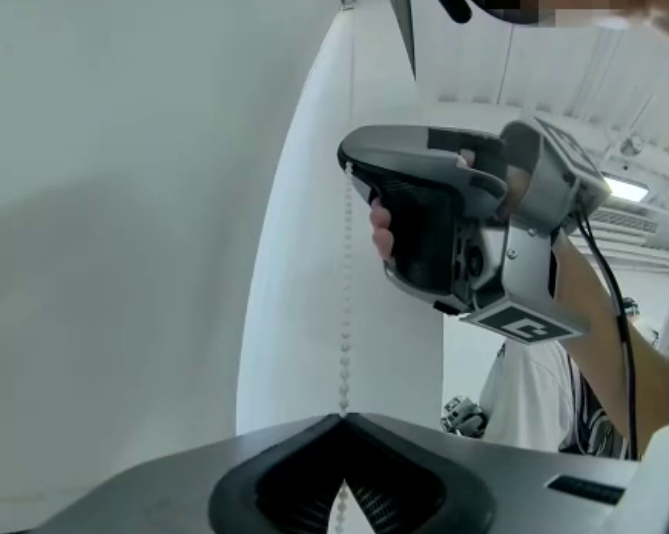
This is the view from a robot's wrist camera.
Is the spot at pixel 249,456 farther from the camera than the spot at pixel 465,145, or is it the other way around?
the spot at pixel 465,145
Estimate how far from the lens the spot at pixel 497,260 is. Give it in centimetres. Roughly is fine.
11 cm
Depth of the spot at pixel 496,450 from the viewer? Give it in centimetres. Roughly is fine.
5 cm
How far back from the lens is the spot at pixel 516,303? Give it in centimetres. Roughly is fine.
10 cm
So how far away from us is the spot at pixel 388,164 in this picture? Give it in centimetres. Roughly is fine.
14 cm
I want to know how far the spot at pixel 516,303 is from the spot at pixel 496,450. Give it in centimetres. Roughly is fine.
7 cm
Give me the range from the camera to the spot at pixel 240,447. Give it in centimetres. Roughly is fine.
6 cm
